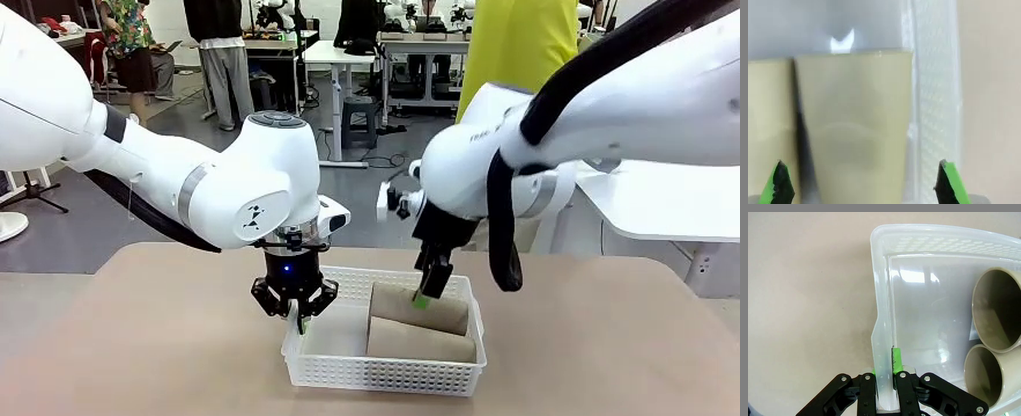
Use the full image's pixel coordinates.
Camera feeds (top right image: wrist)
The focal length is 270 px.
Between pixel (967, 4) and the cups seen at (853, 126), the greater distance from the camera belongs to pixel (967, 4).
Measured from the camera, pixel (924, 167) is 0.276 m away.
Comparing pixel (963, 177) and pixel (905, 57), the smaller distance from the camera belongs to pixel (905, 57).
